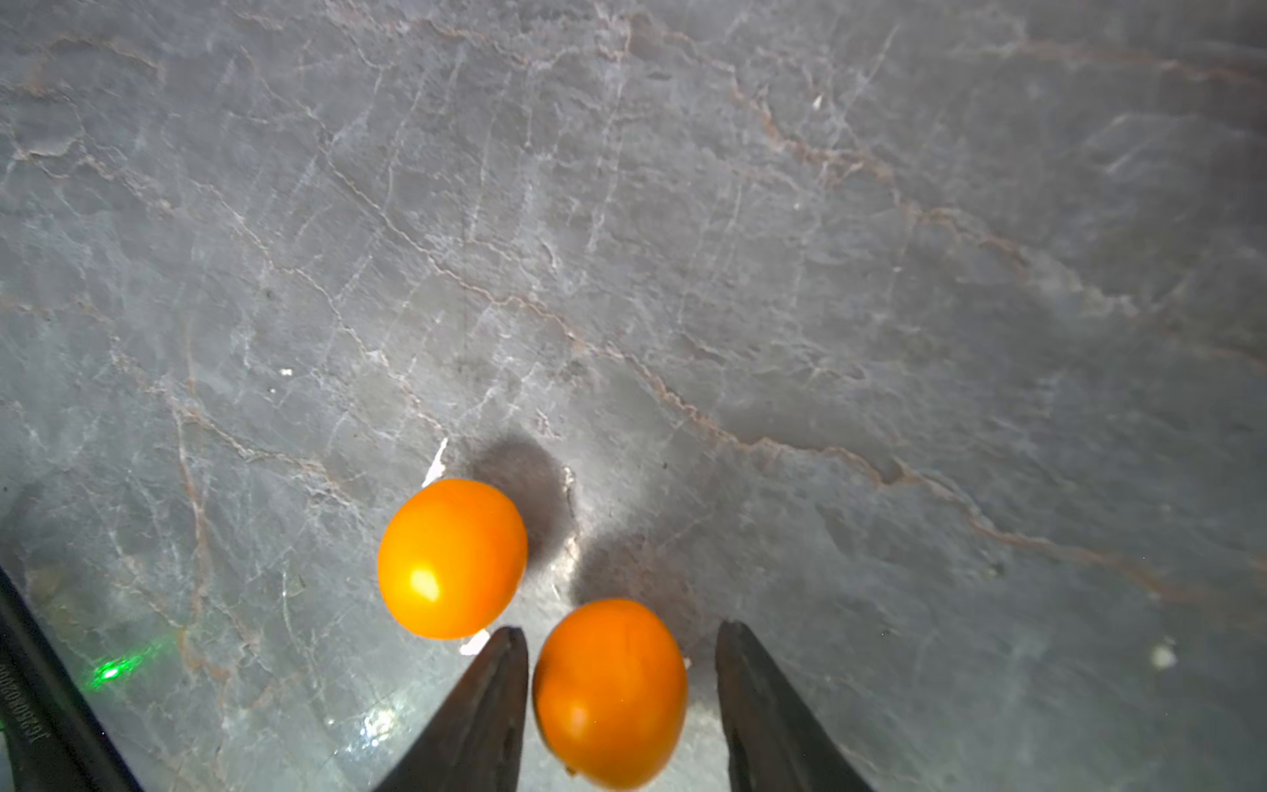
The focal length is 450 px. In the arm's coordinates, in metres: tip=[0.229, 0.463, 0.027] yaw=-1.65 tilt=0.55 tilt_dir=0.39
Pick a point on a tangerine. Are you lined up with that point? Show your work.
Tangerine: pixel (609, 693)
Going straight down, the gripper lands at: (623, 648)
Offset right in the image ~ 0.000 m
Offset up in the image ~ -0.002 m
Image right, in the arm's axes = (cos(yaw), sin(yaw)) = (cos(-1.65), sin(-1.65)) = (-0.079, -0.997)
Image up, in the arm's axes = (-sin(yaw), cos(yaw)) = (0.997, -0.079)
Move = offset right * image right + offset up * image up = 0.000 * (-0.079, -0.997) + (-0.002) * (0.997, -0.079) = (-0.002, 0.000) m
Target = tip + move = (0.229, 0.463) + (-0.002, 0.000) = (0.227, 0.463) m
Distance to move = sqrt((-0.002)**2 + 0.000**2) = 0.002 m
Lined up (within 0.02 m)? 0.002 < 0.02, so yes
